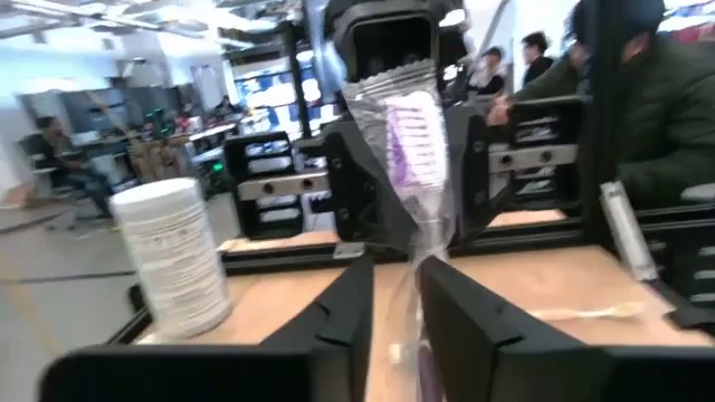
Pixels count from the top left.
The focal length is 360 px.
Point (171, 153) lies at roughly 4.33 metres from the camera.
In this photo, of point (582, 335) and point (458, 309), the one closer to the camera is point (458, 309).
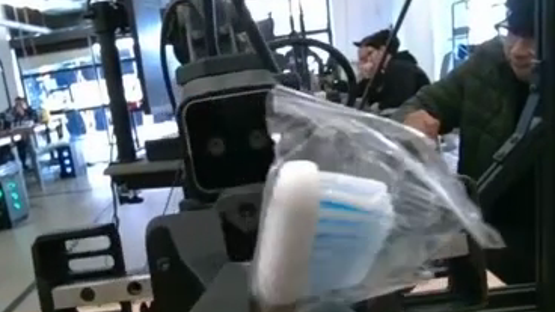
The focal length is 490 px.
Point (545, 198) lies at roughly 0.55 metres from the camera.
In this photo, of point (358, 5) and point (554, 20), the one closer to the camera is point (554, 20).
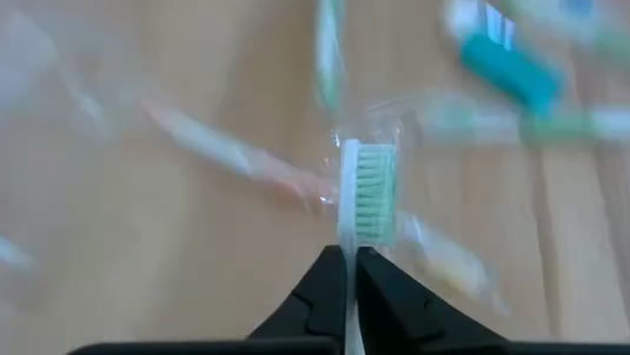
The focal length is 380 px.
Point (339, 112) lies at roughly 0.23 metres from the camera.
